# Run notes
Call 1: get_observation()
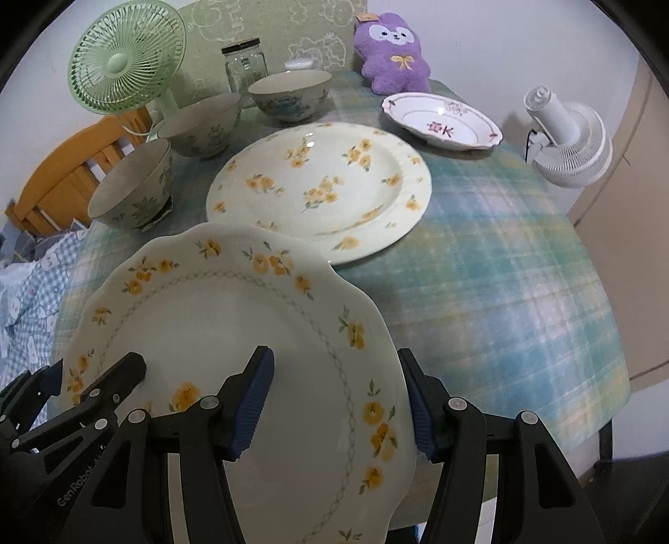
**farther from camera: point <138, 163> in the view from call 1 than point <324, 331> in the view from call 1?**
Yes

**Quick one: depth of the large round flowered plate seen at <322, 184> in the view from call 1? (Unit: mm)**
Approx. 243 millimeters

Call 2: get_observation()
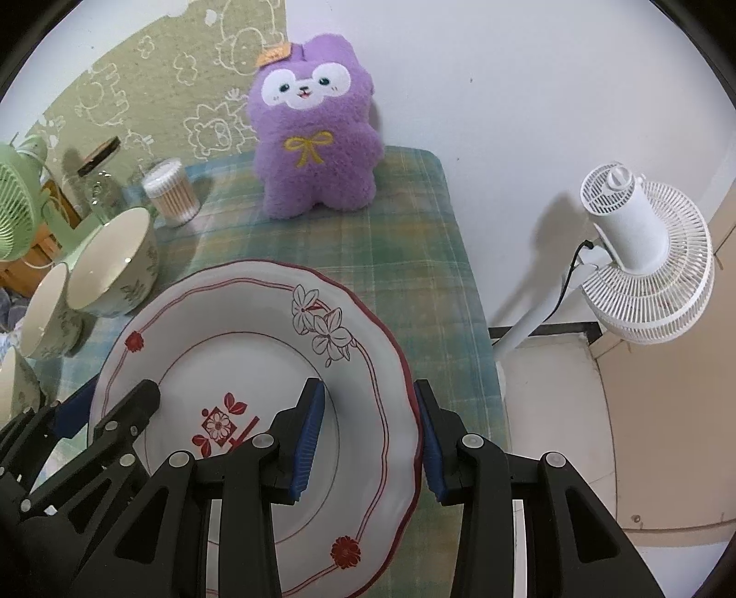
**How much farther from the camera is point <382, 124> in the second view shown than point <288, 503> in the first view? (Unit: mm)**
233 millimeters

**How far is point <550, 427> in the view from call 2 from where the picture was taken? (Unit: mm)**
Approx. 800 millimeters

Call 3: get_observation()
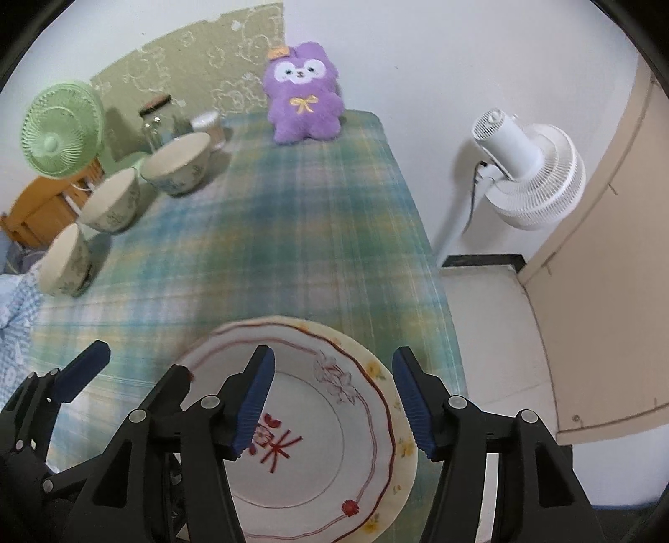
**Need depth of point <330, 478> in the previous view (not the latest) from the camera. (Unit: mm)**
Approx. 106 millimeters

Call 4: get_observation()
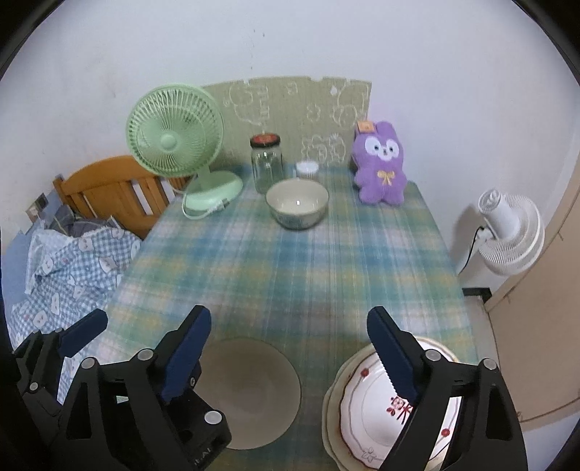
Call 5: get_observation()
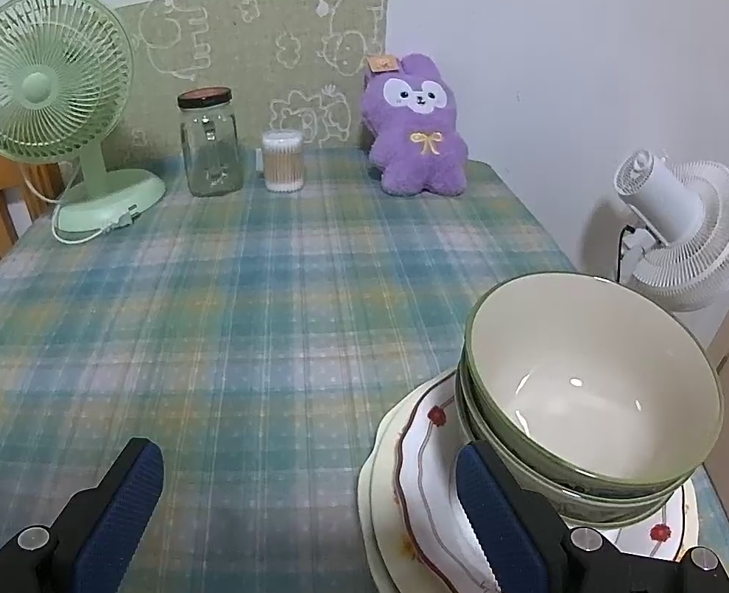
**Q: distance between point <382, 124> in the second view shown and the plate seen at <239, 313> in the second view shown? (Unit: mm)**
Approx. 330 millimeters

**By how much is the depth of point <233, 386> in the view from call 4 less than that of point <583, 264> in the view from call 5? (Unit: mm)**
682 millimeters

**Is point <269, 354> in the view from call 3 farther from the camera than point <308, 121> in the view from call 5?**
No

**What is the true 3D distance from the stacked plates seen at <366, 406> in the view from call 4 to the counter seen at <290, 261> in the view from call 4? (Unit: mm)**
Approx. 277 millimeters

